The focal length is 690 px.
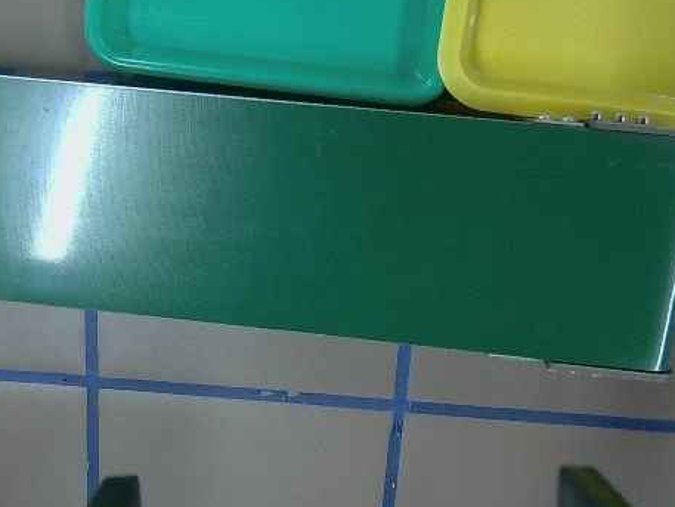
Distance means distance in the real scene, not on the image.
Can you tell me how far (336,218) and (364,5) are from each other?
0.155 m

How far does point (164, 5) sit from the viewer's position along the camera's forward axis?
0.476 meters

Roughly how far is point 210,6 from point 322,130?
0.136 m

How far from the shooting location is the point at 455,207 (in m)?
0.435

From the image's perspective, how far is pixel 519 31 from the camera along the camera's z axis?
1.566ft

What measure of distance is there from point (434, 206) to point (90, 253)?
22.5cm

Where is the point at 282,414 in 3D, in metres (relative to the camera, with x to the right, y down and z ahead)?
(-0.043, 0.128, 0.546)

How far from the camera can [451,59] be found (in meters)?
0.455

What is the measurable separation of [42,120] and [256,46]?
0.155 metres

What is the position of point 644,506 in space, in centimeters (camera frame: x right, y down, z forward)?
(24.1, 19.9, 55.9)

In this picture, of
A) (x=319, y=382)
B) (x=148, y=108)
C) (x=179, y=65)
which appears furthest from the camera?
(x=319, y=382)

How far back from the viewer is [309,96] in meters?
0.479

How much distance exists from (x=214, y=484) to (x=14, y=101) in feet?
1.098

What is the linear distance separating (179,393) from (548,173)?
32.3 centimetres

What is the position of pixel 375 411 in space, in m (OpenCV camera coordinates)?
(0.030, 0.124, 0.544)

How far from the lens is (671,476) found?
552 millimetres

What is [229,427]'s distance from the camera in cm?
55.0

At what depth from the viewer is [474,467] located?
55.4cm

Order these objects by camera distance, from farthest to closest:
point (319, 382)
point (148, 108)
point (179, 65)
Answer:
point (319, 382), point (179, 65), point (148, 108)

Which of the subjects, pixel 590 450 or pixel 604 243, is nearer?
pixel 604 243

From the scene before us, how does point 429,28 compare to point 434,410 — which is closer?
point 429,28

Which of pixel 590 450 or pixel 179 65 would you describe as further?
pixel 590 450

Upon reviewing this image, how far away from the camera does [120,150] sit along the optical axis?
430 millimetres
